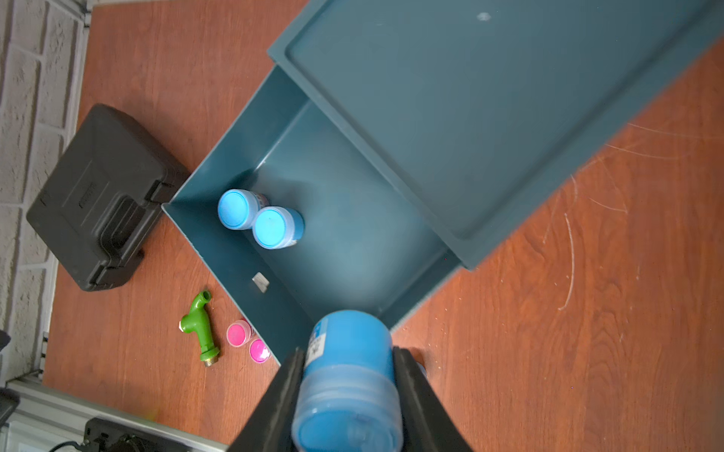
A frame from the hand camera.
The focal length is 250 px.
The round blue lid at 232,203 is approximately 2.9 centimetres in width.
